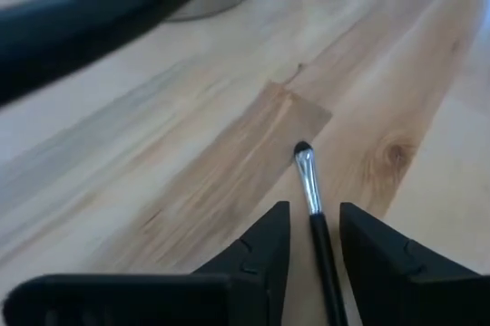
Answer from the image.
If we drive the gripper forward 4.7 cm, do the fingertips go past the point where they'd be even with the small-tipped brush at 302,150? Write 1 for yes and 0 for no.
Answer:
1
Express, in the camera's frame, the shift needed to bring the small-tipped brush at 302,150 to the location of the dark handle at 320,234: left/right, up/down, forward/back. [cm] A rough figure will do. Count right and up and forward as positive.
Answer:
+1, -3, -2
